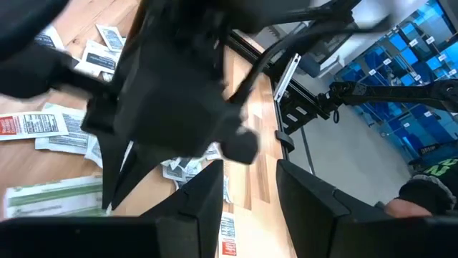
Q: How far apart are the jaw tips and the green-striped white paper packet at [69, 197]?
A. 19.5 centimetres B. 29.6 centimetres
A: A. 19.5 centimetres
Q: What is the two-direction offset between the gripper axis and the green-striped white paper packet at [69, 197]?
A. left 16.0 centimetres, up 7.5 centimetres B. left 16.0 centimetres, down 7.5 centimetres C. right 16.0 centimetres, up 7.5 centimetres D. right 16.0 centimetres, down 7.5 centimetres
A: B. left 16.0 centimetres, down 7.5 centimetres
